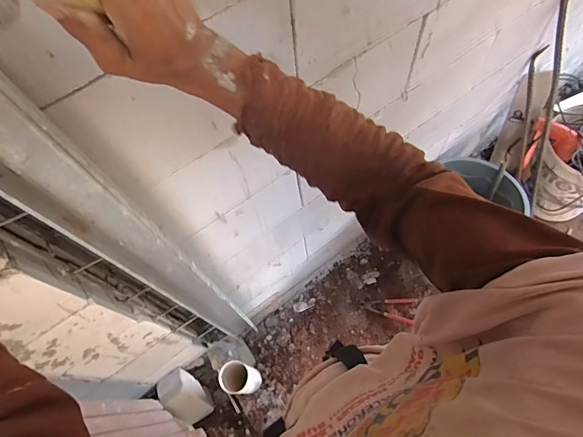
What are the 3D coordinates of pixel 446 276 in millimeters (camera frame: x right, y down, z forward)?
(125, 47, 315)

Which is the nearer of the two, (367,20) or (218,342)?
(367,20)

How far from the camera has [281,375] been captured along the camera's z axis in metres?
1.437

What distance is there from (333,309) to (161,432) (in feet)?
2.421

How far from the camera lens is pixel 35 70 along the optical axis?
368mm

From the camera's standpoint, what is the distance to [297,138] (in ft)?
1.155

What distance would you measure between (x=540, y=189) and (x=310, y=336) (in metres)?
1.052

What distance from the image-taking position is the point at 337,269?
1617 mm

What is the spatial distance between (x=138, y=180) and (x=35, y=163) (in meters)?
0.149

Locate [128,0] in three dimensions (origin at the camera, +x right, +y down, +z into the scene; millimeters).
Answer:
(-99, -132, 242)

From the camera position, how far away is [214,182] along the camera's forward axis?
687mm

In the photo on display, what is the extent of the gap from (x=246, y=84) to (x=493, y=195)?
53.77 inches

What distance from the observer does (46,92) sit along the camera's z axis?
15.27 inches

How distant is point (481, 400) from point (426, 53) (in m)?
0.722

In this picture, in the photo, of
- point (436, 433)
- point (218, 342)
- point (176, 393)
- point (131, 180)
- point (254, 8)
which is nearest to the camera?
point (436, 433)

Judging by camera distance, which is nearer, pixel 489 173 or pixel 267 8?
pixel 267 8

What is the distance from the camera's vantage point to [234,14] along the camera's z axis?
0.448 metres

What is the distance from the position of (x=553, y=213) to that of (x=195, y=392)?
1.523m

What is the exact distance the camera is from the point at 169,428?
1.138 m

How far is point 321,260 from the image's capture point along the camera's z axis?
1494 mm

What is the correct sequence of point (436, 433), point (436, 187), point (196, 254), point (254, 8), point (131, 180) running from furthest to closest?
point (196, 254), point (131, 180), point (254, 8), point (436, 187), point (436, 433)

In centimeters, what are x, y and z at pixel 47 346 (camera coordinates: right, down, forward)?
(-45.7, 24.1, 75.0)

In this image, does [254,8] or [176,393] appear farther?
[176,393]
